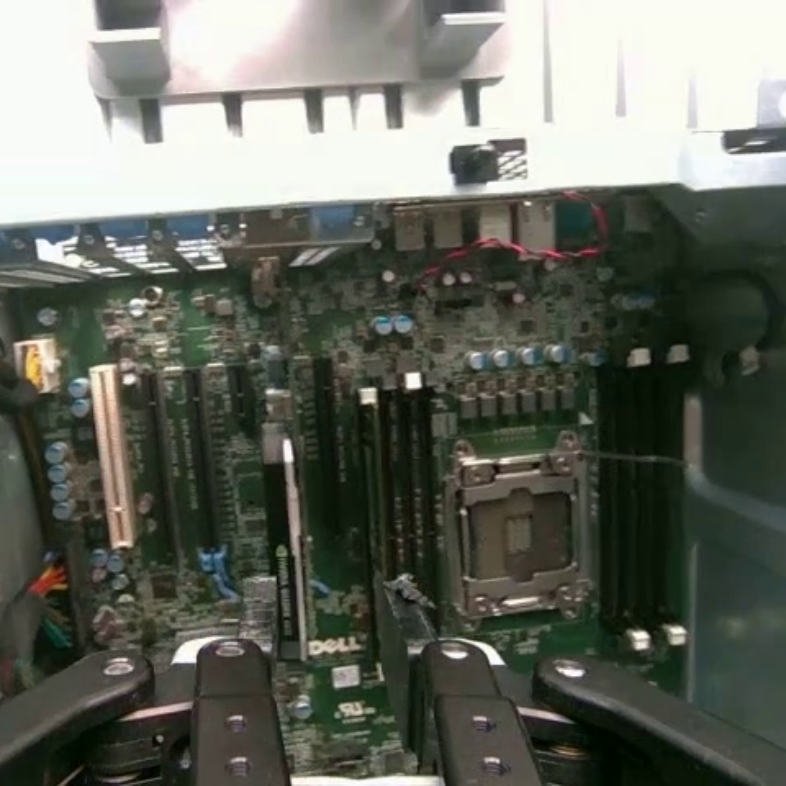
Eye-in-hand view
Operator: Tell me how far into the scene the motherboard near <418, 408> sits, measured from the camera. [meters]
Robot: Maybe 0.315 meters.
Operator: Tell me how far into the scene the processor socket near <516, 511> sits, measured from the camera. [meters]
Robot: Maybe 0.329 meters.
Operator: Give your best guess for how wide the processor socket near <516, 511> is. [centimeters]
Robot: 7.7 centimeters, roughly.
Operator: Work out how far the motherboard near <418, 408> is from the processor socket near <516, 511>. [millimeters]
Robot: I'd say 76 millimeters.
